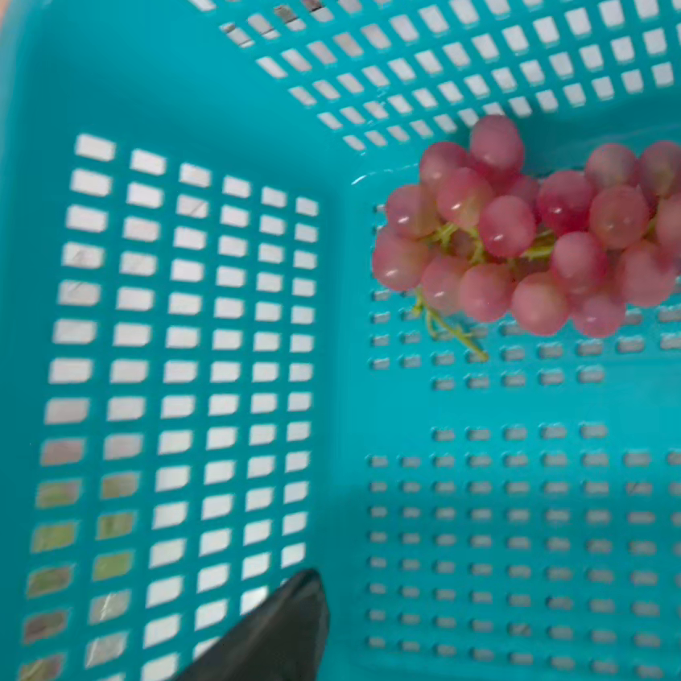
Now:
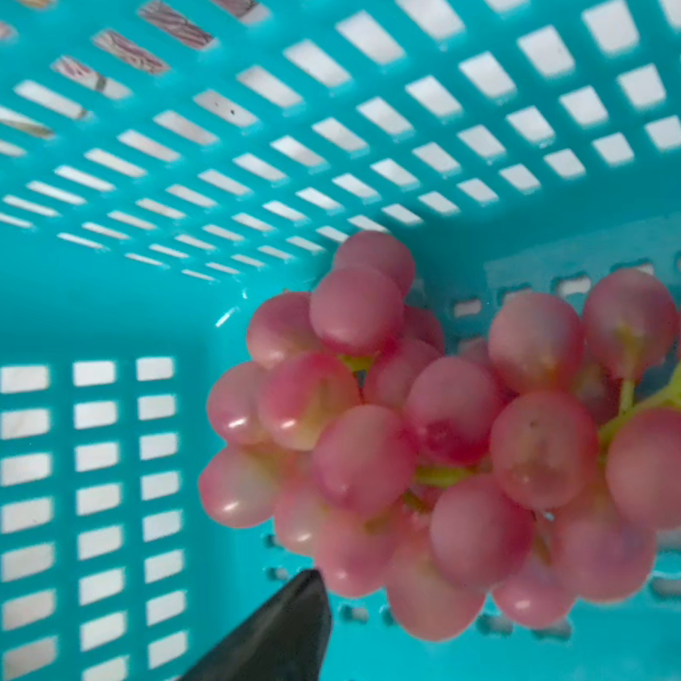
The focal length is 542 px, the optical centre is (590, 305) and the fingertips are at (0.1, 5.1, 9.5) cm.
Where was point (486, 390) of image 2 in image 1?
[586, 186]
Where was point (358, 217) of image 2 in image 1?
[491, 104]
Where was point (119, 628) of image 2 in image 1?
[273, 374]
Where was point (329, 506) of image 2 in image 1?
[477, 259]
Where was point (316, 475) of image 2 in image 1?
[470, 240]
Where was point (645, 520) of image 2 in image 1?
[677, 246]
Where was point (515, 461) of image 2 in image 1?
[605, 217]
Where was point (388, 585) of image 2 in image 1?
[509, 308]
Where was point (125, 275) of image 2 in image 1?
[306, 133]
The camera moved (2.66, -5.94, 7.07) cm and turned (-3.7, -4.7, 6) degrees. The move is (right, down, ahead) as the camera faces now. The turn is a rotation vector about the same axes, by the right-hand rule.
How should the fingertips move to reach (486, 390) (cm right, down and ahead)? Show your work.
Match in image 1: (586, 186)
Lens distortion: small, but non-square pixels can throw off triangulation
Estimated depth ~ 10.0 cm
Right of the camera = (x - centre x) * depth / focal length = (486 - 590) * 10.0 / 542 = -1.9 cm
Down from the camera = (y - centre y) * depth / focal length = (390 - 305) * 10.0 / 542 = 1.6 cm
From the fingertips = (right, down, depth) - fingertips = (-1.9, 1.6, 10.0) - (0.1, 5.1, 9.5) = (-2.0, -3.5, 0.5) cm
Between the fingers? no
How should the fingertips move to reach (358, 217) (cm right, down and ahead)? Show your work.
Match in image 1: (491, 104)
Lens distortion: small
With the camera's turn undone = (491, 104) rotated by (3.7, 4.7, -6) degrees = (512, 76)
Parallax in x = 512 - 358 = 154 px
Pixels from centre = 512 - 590 = -78 px
Depth = (focal length * move right - pixels from centre * move ahead) / parallax = (542 * 2.66 - (-78) * 7.07) / 154 = (1441.72 - (-551.46)) / 154 = 1993.18 / 154 = 12.9 cm
Right of the camera ~ -5.5 cm
Down from the camera ~ -1.9 cm
From the fingertips = (right, down, depth) - fingertips = (-5.5, -1.9, 12.9) - (0.1, 5.1, 9.5) = (-5.6, -7.0, 3.4) cm
Between the fingers? no
